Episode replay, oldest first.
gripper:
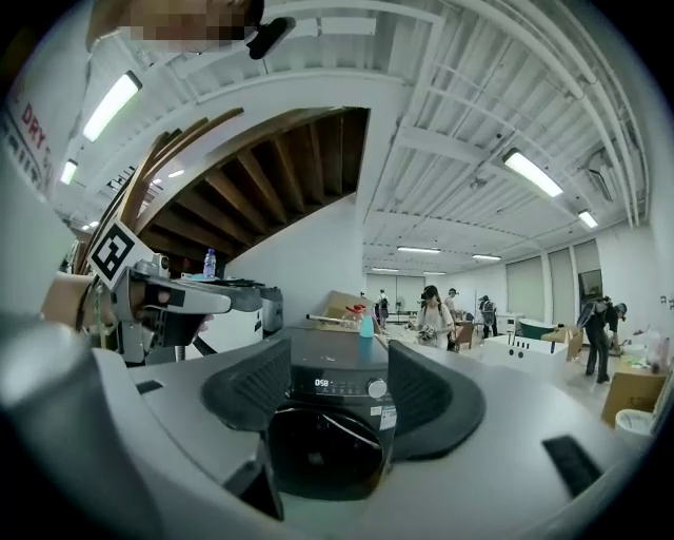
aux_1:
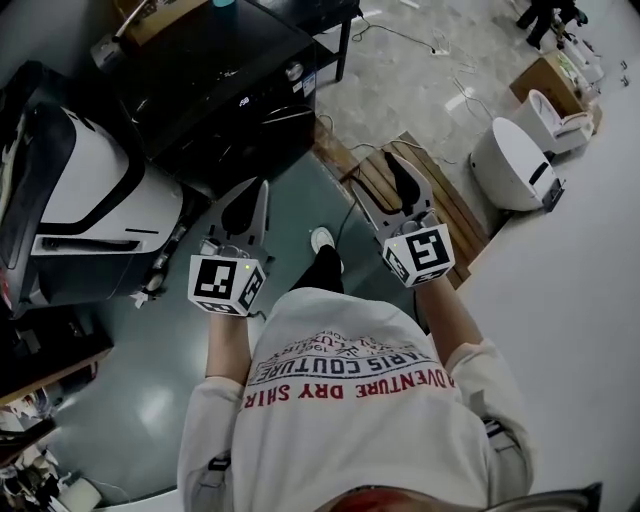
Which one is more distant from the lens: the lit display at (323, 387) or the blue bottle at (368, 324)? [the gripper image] That's the blue bottle.
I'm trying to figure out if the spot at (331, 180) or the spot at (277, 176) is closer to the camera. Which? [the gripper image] The spot at (277, 176) is nearer.
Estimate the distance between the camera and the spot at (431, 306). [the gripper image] About 1.81 metres from the camera.
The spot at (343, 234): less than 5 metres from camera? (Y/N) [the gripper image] Y
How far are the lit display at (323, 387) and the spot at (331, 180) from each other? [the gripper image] approx 1.97 metres
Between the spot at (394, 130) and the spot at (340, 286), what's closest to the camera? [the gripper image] The spot at (394, 130).
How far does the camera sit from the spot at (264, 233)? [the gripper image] About 1.97 metres from the camera.
